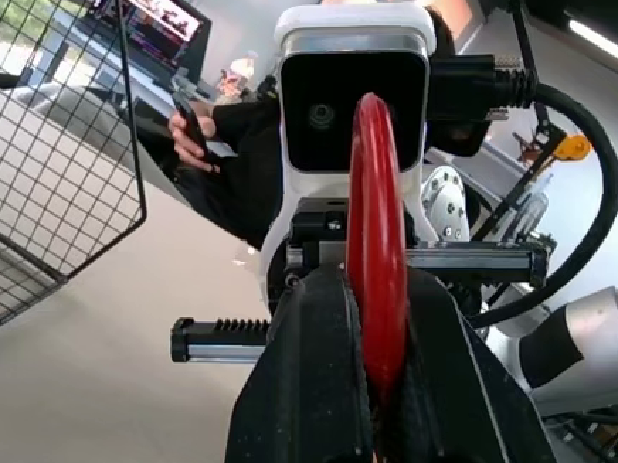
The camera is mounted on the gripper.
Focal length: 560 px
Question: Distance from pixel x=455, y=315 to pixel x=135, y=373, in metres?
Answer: Around 0.290 metres, point to point.

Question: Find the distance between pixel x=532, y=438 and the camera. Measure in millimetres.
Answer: The depth is 61 millimetres.

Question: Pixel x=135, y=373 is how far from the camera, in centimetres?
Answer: It's about 32.6 centimetres away.

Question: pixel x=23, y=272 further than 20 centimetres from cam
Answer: Yep

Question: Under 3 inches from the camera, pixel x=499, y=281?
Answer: Nope

